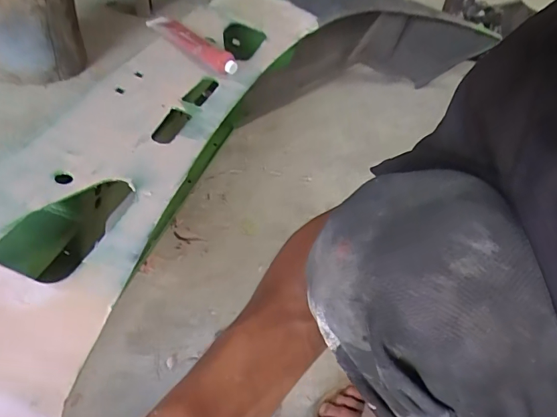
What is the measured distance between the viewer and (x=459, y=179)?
0.23 meters

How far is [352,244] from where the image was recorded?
0.22 metres

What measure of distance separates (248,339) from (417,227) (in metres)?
0.12

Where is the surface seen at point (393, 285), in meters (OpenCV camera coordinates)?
(0.051, 0.034, 0.195)

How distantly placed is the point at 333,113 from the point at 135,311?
30.33 inches

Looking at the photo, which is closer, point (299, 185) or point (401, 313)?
point (401, 313)

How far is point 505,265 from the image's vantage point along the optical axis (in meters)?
0.20

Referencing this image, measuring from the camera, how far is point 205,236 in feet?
2.71

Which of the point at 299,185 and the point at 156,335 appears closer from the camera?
the point at 156,335

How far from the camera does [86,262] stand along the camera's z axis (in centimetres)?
39.5

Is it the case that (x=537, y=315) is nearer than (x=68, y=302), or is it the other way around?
(x=537, y=315)

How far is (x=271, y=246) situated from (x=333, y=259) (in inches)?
24.65

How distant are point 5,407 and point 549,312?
33.7 cm

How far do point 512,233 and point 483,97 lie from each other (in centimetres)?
9.1

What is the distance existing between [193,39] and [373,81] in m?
0.78

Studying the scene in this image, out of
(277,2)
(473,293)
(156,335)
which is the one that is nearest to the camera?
(473,293)

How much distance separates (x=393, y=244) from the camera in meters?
0.20

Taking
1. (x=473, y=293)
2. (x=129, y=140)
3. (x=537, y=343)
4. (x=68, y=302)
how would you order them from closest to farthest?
(x=473, y=293), (x=537, y=343), (x=68, y=302), (x=129, y=140)

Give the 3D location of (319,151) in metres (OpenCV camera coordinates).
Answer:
(0.109, -0.151, 1.179)

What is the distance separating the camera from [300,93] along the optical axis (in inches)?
48.45

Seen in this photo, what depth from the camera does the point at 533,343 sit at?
0.21 metres

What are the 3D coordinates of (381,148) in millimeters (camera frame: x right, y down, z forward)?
(310, -180, 1340)

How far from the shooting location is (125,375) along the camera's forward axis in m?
0.63
